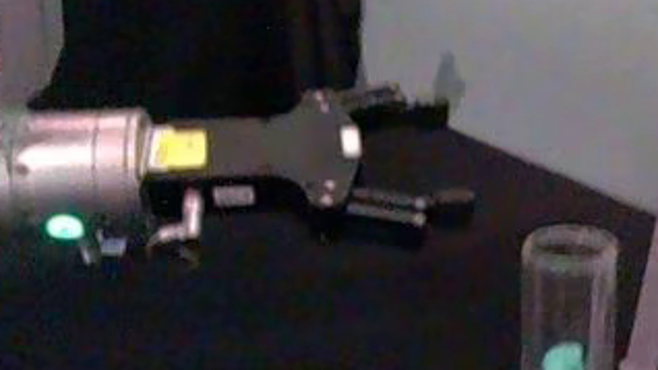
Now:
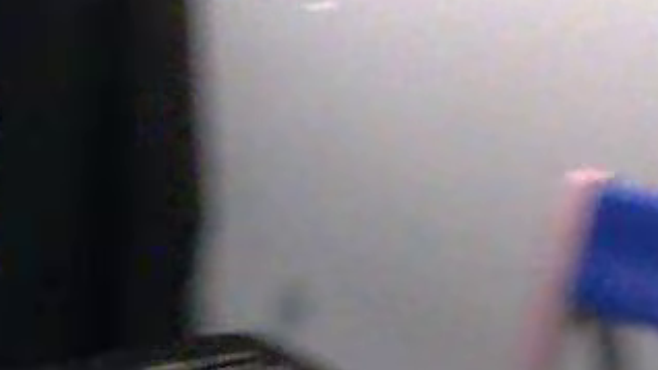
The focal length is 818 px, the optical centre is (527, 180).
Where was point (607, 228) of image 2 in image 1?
out of view
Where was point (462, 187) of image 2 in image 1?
out of view
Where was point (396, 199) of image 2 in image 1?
out of view
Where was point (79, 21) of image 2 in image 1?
out of view
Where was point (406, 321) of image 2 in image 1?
[559, 81]
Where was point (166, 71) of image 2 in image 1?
out of view
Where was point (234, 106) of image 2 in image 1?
out of view
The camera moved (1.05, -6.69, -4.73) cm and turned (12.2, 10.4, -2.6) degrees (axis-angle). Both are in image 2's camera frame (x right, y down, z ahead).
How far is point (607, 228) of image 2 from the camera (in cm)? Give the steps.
Match in image 1: out of view, so can't triangulate
Depth ≈ 43.9 cm
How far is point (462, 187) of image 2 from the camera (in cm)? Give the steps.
Match in image 1: out of view, so can't triangulate
Depth ≈ 68.7 cm
